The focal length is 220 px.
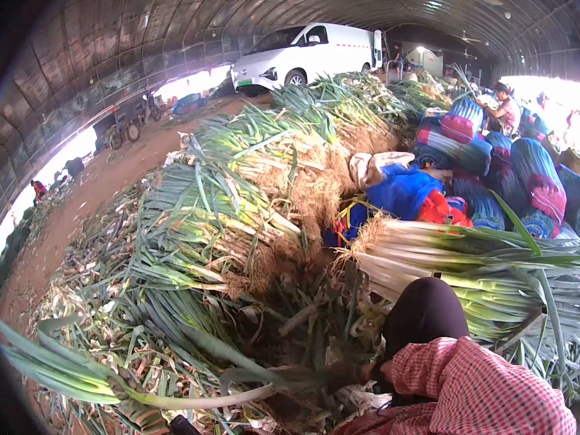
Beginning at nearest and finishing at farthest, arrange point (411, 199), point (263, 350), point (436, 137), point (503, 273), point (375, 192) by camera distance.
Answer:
point (503, 273) → point (263, 350) → point (411, 199) → point (375, 192) → point (436, 137)

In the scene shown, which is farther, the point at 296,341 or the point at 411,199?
the point at 411,199

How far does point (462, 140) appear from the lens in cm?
109.1

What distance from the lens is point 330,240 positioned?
116.9cm

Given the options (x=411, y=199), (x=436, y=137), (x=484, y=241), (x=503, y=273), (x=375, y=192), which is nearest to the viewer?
(x=503, y=273)

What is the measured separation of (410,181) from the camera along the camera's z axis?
985 mm

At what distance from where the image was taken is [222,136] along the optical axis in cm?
108.9

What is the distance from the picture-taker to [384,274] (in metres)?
0.639

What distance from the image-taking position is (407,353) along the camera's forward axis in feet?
1.082

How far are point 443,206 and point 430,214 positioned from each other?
0.076 meters

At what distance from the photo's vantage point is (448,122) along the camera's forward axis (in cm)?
107.3

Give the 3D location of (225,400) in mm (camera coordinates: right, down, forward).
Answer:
(-156, 390, 346)

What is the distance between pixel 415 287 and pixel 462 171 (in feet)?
4.219

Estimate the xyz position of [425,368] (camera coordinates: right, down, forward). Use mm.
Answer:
(226, 266, 266)

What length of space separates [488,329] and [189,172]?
1391 mm

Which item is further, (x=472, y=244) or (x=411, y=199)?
(x=411, y=199)

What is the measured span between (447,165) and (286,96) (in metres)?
1.268

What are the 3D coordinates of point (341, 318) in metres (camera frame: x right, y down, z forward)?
(0.187, 0.384, 0.768)

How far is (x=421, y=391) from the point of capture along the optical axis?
0.813ft

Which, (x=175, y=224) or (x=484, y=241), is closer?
(x=484, y=241)

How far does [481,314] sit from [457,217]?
1.960 feet

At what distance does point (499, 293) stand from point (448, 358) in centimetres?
32.3

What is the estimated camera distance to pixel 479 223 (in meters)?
0.784
